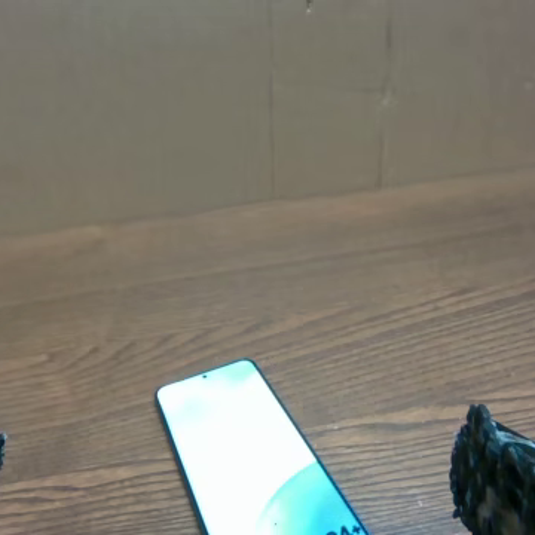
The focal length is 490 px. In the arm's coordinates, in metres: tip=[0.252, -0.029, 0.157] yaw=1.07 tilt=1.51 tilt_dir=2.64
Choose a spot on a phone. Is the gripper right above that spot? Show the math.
Phone: at (259, 483)
Spot straight below the gripper: below the image
Gap right in the image ≈ 0.005 m
Gap up in the image ≈ 0.107 m
Image right, in the arm's axes = (cos(yaw), sin(yaw)) = (cos(1.07), sin(1.07)) = (0.480, 0.877)
Image up, in the arm's axes = (-sin(yaw), cos(yaw)) = (-0.877, 0.480)
Move = gap right * image right + gap up * image up = 0.005 * (0.480, 0.877) + 0.107 * (-0.877, 0.480) = (-0.091, 0.056) m
New position = tip + move = (0.252, -0.029) + (-0.091, 0.056) = (0.161, 0.027) m
Length of the move = sqrt((-0.091)^2 + 0.056^2) = 0.107 m
Lined up (within 0.02 m)? 0.107 >= 0.02, so no
